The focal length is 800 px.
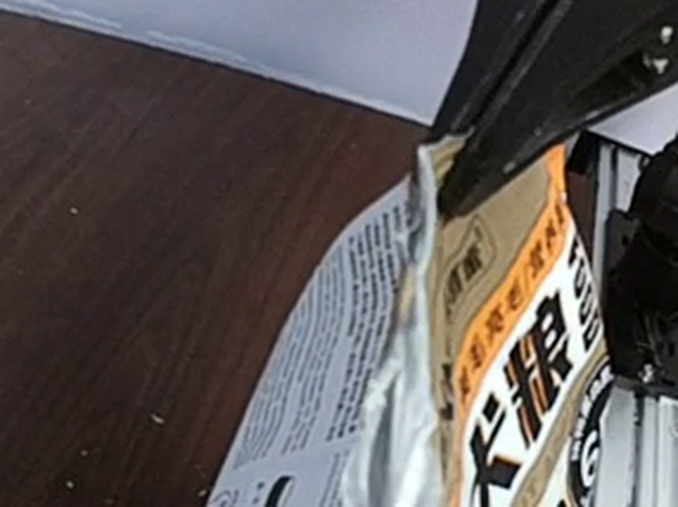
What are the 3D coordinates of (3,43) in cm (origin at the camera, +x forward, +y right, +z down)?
(73.5, -33.6, -21.1)

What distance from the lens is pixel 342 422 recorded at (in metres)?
0.23

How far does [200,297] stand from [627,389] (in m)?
0.30

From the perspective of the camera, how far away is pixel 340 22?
0.75 metres

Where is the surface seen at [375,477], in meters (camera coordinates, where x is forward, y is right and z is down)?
(0.096, 0.004, 0.028)

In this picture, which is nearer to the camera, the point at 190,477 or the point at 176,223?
the point at 190,477

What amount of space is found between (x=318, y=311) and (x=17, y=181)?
0.39 metres

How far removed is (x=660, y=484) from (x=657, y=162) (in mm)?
213

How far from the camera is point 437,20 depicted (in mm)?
722

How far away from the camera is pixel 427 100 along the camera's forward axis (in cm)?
77.9

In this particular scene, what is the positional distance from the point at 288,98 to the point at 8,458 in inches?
16.78

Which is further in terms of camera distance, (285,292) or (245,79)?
(245,79)

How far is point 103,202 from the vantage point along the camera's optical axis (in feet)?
1.92

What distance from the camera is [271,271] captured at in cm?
56.1

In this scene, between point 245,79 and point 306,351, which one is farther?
point 245,79

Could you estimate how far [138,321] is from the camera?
0.51m

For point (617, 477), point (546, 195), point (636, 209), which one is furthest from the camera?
point (636, 209)

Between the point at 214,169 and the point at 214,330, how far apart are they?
0.560 ft

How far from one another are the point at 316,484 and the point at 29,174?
0.46 meters

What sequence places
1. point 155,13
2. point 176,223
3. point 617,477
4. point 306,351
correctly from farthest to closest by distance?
1. point 155,13
2. point 176,223
3. point 617,477
4. point 306,351

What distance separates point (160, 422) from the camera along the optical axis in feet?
1.49

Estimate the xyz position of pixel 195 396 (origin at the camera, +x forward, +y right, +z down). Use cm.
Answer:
(47.2, -8.7, 8.6)

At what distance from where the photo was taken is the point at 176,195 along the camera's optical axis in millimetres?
605
